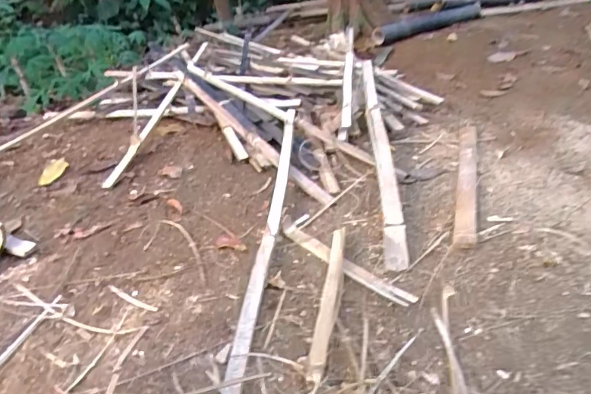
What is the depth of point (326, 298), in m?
0.756
